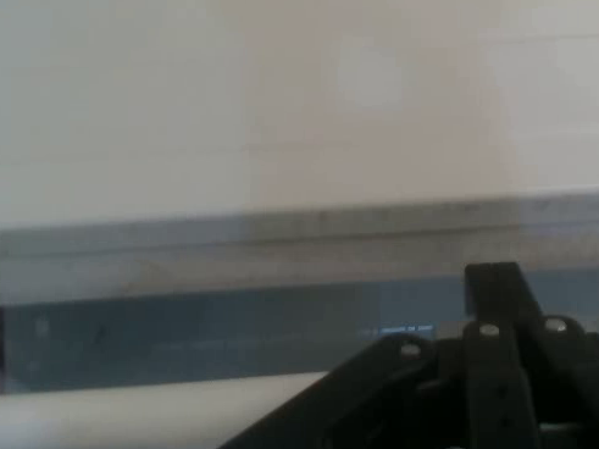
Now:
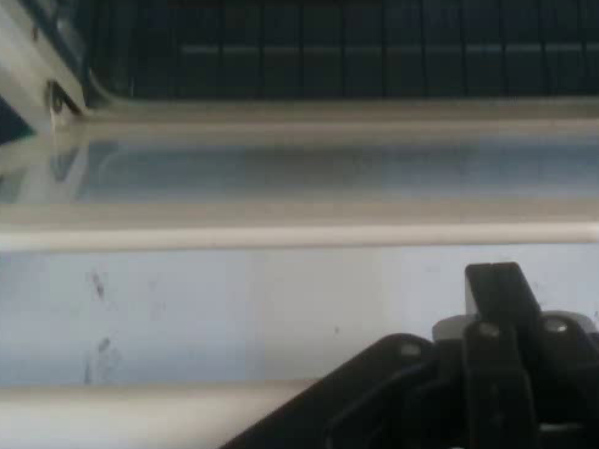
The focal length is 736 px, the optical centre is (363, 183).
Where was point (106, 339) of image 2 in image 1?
out of view
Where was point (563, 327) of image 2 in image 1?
on the gripper
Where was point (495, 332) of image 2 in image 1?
on the gripper
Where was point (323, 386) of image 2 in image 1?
on the gripper
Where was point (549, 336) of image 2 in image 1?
on the gripper
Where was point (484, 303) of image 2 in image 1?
on the gripper
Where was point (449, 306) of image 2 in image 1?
out of view
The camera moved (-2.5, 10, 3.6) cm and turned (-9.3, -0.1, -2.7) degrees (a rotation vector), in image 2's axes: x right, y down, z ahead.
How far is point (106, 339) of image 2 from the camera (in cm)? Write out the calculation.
Match in image 1: out of view, so can't triangulate
Depth ~ 41.8 cm
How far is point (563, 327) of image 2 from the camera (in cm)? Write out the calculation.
Match in image 1: it moves with the camera, so can't triangulate
Depth ~ 13.6 cm
